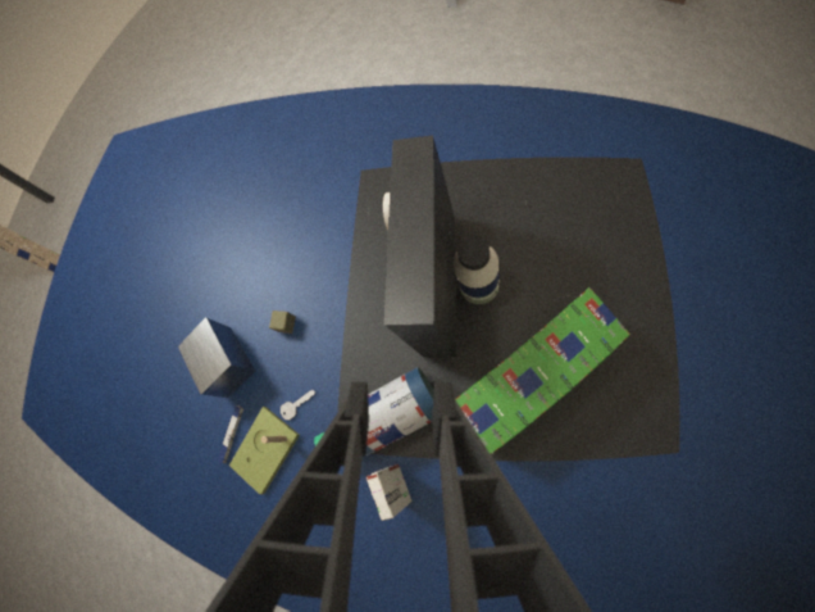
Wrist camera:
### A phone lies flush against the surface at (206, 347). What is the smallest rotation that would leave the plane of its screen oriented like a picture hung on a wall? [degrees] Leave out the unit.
90

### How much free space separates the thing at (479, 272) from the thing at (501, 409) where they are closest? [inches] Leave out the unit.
2.7

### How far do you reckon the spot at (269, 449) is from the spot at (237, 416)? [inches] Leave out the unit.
2.5

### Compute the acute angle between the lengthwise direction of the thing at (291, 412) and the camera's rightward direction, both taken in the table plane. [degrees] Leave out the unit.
35

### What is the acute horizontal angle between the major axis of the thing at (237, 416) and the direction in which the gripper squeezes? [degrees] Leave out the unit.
70

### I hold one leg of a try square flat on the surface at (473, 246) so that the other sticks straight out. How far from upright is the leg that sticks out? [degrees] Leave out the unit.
0

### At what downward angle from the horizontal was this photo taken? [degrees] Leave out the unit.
69

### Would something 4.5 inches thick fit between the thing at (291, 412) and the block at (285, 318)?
No

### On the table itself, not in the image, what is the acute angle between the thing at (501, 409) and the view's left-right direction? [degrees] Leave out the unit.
36

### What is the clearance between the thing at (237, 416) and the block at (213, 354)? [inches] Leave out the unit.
0.8

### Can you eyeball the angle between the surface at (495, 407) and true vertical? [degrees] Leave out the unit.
90

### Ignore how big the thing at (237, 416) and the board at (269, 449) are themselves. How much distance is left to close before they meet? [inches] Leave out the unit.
0.5

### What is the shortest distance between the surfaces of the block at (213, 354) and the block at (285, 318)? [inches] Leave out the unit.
2.2

